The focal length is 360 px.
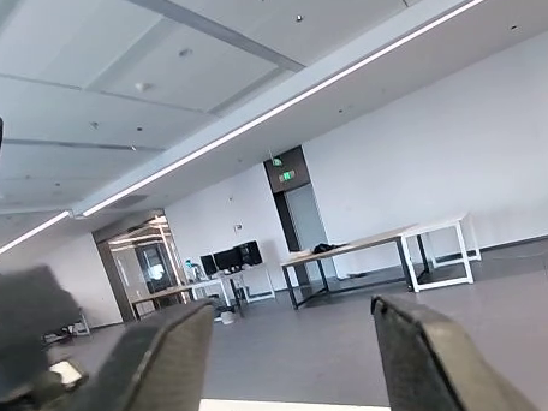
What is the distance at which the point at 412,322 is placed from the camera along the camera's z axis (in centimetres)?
6.7

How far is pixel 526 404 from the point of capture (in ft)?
0.167

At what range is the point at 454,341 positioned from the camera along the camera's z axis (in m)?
0.061

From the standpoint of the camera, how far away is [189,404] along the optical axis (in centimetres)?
7.5

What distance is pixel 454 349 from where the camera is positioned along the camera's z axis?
0.059m
